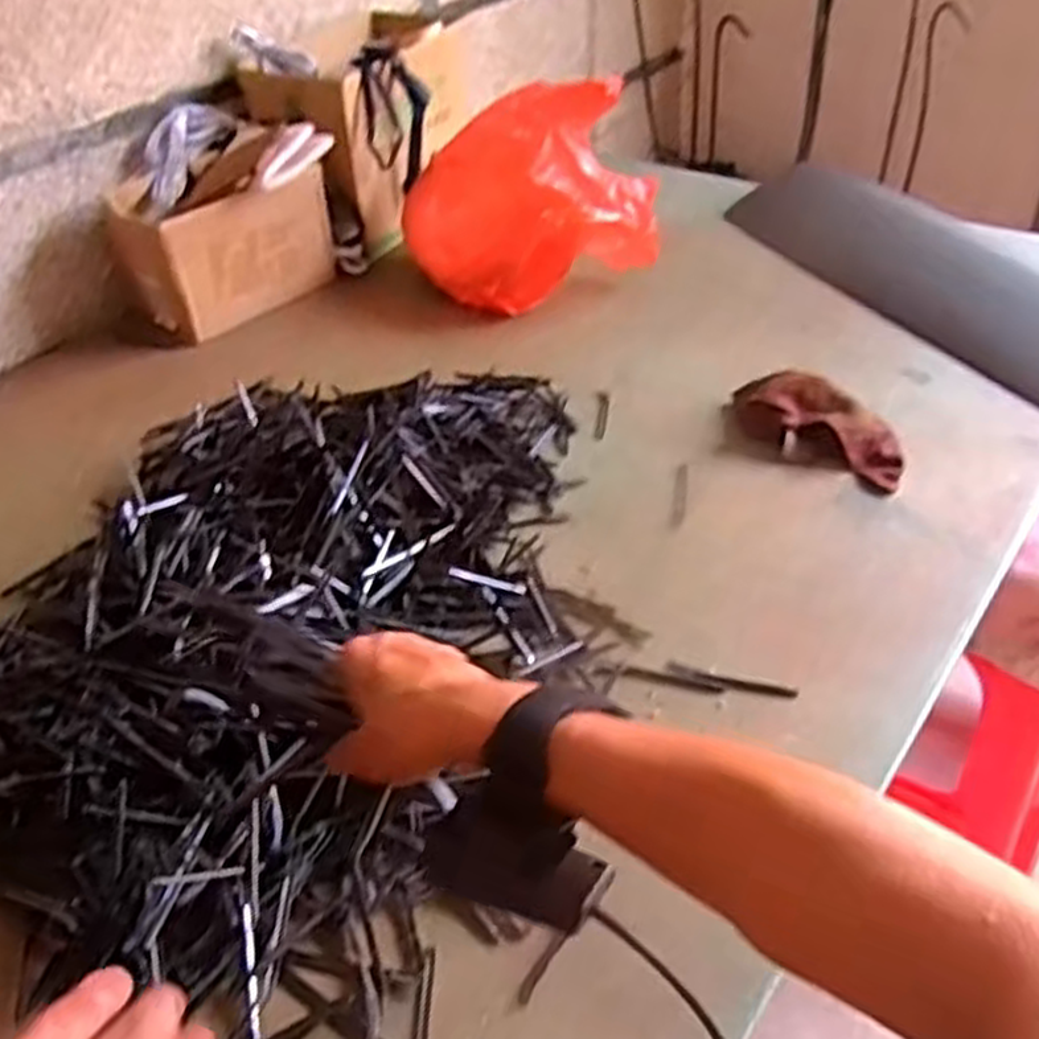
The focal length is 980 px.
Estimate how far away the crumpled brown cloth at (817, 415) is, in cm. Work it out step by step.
Edge pixels: (732, 393), (905, 466)
Actual size ≈ 17.3 cm
Apparent size = √((905 - 732)² + (466 - 393)²) = 188 px
Distance = focal length · actual size / apparent size = 980 · 17.3 / 188 = 90.2 cm
